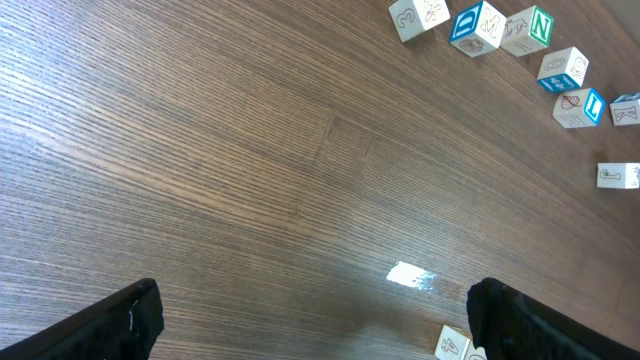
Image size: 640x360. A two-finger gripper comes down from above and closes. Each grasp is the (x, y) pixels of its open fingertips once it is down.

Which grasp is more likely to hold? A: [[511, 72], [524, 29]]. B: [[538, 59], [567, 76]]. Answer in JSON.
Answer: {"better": "B", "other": "misses"}

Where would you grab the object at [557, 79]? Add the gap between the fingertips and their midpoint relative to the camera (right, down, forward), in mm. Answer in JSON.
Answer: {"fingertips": [[542, 98], [562, 46]], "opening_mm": 66, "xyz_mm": [246, -116, 342]}

